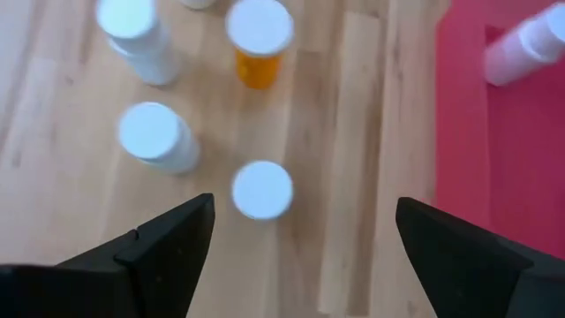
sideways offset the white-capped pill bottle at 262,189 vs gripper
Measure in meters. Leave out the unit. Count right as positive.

-0.024

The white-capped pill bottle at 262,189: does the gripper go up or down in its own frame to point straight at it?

down

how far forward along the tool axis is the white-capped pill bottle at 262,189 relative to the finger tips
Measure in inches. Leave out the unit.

2.5

